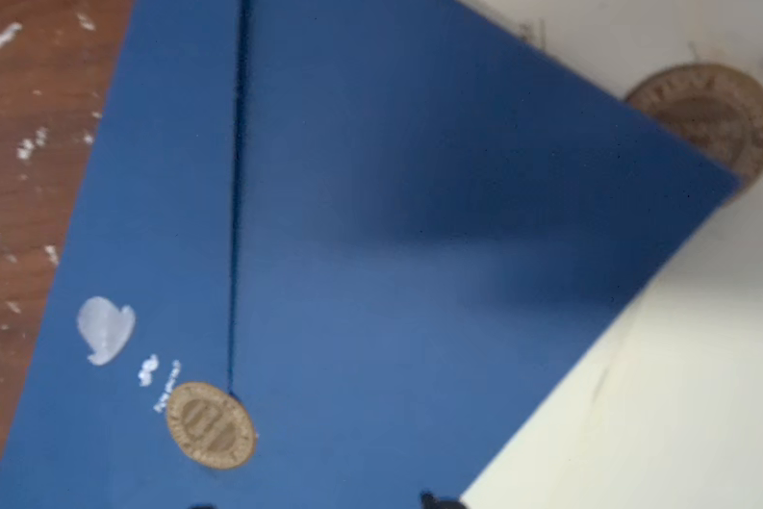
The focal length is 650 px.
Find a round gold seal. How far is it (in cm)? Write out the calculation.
Position in the image: (210, 424)
Edges: (166, 400), (253, 452)
Size in the image = sqrt((253 - 166)^2 + (452 - 400)^2) = 101 px
Actual size ≈ 2.5 cm
Distance from the camera = focal length * actual size / size in the image = 650 * 2.5 / 101 = 16.1 cm
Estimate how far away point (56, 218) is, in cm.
17.1
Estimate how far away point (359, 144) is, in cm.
13.3
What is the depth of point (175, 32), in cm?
14.2
